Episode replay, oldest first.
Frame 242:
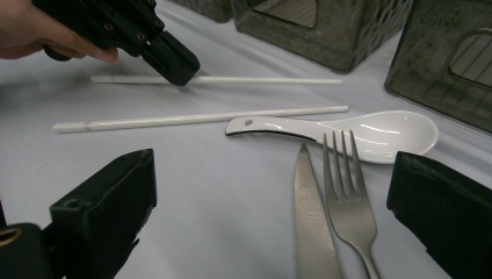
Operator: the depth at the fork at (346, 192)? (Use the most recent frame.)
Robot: 15.0 centimeters
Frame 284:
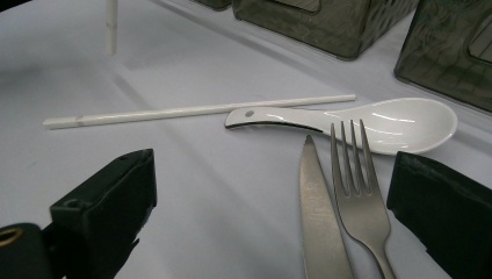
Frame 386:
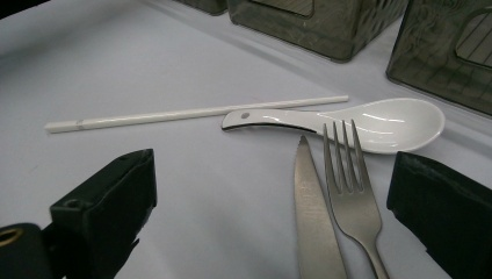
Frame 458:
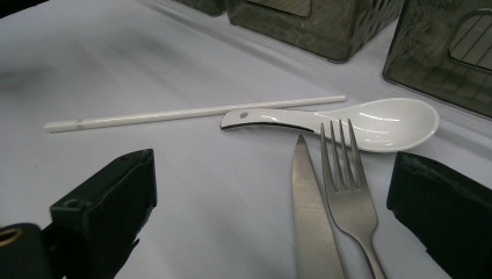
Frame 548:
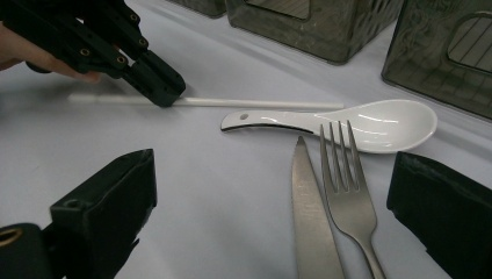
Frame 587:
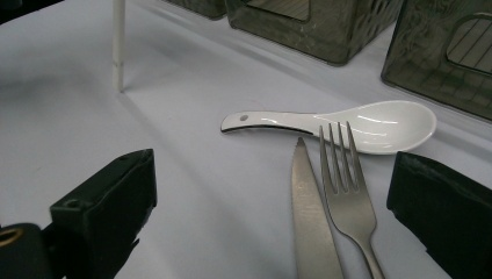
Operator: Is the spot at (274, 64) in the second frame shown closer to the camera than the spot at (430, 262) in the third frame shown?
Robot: no
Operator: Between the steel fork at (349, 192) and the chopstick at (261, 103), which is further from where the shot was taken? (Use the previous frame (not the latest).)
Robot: the chopstick
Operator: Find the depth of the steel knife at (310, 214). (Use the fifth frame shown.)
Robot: 13.9 centimeters
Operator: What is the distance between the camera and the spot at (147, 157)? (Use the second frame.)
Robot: 7.6 centimeters
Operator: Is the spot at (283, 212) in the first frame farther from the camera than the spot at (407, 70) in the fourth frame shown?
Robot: no
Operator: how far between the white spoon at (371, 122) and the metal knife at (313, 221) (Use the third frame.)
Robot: 7.5 centimeters
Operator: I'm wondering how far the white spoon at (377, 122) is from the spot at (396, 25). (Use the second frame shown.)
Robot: 12.6 centimeters
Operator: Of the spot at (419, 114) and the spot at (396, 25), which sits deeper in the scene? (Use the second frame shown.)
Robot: the spot at (396, 25)
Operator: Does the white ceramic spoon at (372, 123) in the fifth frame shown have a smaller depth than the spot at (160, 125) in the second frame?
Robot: yes
